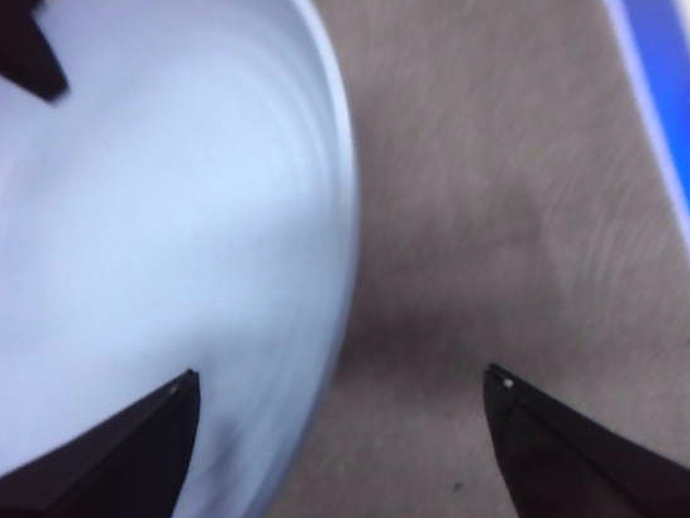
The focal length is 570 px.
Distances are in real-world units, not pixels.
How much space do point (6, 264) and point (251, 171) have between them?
11.3cm

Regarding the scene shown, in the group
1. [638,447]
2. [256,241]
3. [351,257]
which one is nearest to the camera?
[638,447]

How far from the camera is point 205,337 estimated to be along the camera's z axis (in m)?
0.156

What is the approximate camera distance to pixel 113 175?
187 mm

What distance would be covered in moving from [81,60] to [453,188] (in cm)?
22.0

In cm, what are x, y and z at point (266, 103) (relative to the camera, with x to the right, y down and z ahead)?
(-2.1, -4.2, 15.6)

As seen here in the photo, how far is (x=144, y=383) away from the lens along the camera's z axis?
163mm

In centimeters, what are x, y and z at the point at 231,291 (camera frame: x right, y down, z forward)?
(-3.1, 0.9, 15.5)

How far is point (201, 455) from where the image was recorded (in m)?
0.144

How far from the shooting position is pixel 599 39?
0.300 m

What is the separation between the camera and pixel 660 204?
28.5cm

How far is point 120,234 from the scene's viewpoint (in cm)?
18.2

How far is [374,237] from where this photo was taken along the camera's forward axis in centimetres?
37.9

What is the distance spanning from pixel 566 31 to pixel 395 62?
0.104 metres

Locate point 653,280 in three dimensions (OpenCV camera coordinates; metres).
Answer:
(0.153, 0.011, 0.287)

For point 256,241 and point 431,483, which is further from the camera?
point 431,483

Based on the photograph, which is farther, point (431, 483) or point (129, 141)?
point (431, 483)

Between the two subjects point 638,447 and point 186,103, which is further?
point 186,103

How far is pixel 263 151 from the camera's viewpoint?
0.509ft

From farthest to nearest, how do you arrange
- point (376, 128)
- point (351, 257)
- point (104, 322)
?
1. point (376, 128)
2. point (104, 322)
3. point (351, 257)

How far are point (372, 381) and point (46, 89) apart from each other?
262mm

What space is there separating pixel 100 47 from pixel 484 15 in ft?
0.757

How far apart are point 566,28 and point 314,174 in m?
0.230
